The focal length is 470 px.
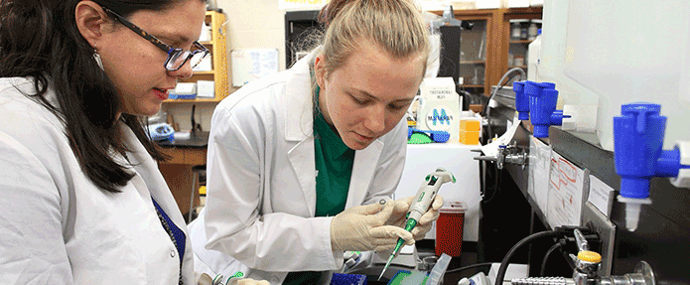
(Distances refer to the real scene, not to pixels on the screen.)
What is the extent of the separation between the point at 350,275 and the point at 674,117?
38.2 inches

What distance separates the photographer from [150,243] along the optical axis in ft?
2.43

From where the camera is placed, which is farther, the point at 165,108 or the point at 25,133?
the point at 165,108

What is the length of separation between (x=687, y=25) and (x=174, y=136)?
447 centimetres

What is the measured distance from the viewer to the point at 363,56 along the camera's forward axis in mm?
1113

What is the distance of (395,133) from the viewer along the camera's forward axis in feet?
5.06

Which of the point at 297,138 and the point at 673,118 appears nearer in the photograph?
the point at 673,118

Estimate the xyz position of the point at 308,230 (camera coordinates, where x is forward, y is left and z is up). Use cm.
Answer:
(129, 10, -25)

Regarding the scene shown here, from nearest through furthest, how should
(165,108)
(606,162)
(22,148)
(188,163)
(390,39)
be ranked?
(22,148)
(606,162)
(390,39)
(188,163)
(165,108)

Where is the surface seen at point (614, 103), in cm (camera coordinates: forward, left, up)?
(80, -44, 6)

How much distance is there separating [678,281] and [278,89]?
104cm

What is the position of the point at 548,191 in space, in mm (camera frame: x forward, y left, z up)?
(1223, -516, -124)

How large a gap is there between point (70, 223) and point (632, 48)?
88 cm

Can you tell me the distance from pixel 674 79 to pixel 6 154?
818 mm

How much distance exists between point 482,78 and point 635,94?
5.00 metres

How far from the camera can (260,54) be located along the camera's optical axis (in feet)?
20.1

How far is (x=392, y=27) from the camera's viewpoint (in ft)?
3.71

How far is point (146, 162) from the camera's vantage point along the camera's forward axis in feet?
3.22

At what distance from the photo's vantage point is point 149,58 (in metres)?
0.77

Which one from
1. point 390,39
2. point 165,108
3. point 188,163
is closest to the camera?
point 390,39

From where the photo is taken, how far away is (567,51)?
47.1 inches

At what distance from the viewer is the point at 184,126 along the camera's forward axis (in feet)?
20.6

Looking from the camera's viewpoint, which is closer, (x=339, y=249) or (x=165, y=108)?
(x=339, y=249)
